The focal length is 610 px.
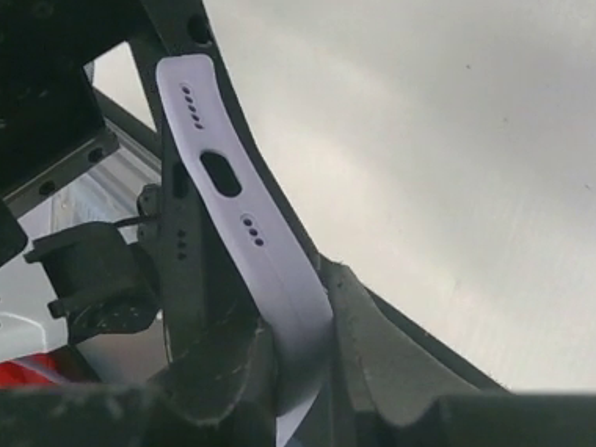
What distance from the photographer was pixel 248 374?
3.29 inches

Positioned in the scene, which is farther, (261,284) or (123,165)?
(123,165)

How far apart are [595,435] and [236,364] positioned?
6.0 centimetres

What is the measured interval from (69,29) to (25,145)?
3.8cm

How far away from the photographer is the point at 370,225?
418mm

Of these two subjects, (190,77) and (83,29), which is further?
(83,29)

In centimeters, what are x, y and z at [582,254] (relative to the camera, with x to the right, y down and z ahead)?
(15.0, 1.6, 31.8)

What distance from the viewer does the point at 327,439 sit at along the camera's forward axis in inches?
19.09

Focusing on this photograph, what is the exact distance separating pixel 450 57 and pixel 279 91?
0.484ft

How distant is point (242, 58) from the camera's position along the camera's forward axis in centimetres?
47.9

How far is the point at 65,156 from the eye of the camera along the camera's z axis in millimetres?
191

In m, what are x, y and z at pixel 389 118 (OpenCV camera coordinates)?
(0.059, -0.067, 0.389)

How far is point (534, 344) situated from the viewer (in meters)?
0.349

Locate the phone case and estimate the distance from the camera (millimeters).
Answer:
[221, 184], 127 millimeters

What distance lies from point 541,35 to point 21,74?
25.4cm

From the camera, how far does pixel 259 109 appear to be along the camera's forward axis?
475 millimetres

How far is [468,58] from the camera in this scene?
34.1 centimetres

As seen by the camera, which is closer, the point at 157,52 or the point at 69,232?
the point at 157,52
